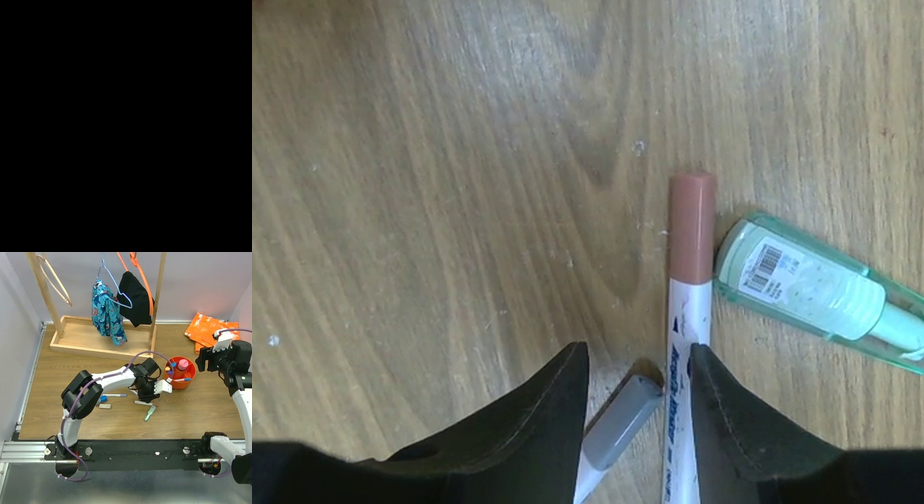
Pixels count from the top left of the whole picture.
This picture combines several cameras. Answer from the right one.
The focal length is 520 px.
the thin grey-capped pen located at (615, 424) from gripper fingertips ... 1 inch
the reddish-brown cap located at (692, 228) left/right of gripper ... Right
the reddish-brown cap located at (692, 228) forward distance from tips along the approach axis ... 1 inch
